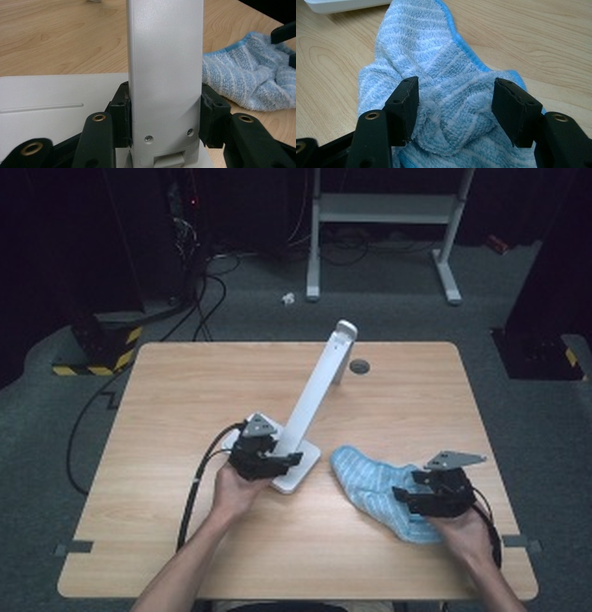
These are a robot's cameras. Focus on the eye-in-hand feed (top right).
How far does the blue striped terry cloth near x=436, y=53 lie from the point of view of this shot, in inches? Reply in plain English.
Relative to the camera, the blue striped terry cloth near x=436, y=53 sits at a depth of 5.9 inches.

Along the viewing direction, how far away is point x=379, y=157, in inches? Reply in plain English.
The range from the camera to point x=379, y=157 is 1.8 inches.

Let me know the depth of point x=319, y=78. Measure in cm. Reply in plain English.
Looking through the camera, point x=319, y=78 is about 17.0 centimeters away.

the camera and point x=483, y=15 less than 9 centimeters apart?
No.

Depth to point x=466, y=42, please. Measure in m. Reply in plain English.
Point x=466, y=42 has a depth from the camera of 0.163 meters.

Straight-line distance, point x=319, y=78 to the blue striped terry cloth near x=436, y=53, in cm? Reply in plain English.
Straight-line distance, point x=319, y=78 to the blue striped terry cloth near x=436, y=53: 13.6 centimeters.

